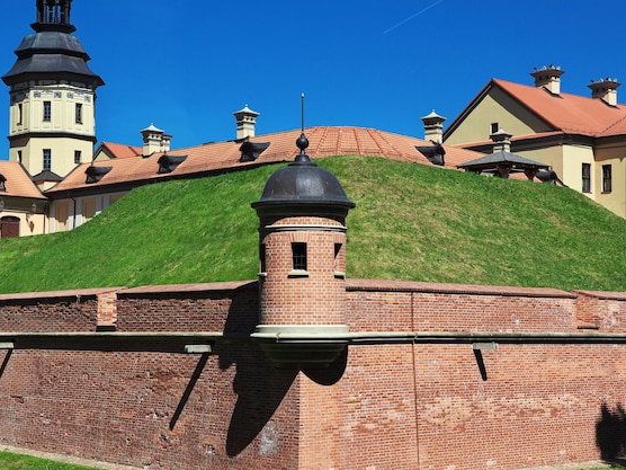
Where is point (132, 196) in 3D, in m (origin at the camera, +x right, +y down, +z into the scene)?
(-5.96, -1.26, 38.38)

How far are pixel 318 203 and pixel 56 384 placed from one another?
8581mm

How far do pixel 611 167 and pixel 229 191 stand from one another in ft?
74.1

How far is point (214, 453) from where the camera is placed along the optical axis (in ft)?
68.9

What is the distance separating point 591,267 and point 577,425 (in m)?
7.34

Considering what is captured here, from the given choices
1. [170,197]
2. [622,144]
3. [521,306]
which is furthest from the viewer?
[622,144]

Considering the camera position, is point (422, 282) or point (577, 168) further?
point (577, 168)

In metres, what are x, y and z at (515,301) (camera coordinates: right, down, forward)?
(3.98, 1.31, 22.98)

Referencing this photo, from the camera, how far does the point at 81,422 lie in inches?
944

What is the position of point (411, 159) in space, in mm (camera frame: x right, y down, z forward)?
(3306, -2532, 39159)

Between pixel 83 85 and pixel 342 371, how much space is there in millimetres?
44679

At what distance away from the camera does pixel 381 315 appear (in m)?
20.6

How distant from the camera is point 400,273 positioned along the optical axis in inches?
963

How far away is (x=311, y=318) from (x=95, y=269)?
12.8 metres

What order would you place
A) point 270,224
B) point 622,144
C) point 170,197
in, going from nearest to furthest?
point 270,224 < point 170,197 < point 622,144

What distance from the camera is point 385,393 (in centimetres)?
2050

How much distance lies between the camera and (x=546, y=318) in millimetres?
23547

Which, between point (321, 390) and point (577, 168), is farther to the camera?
point (577, 168)

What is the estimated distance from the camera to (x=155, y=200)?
36.7m

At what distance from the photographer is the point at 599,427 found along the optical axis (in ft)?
78.8

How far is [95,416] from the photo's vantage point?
2369 centimetres

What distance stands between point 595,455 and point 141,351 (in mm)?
9443

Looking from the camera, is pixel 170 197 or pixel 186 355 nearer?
pixel 186 355
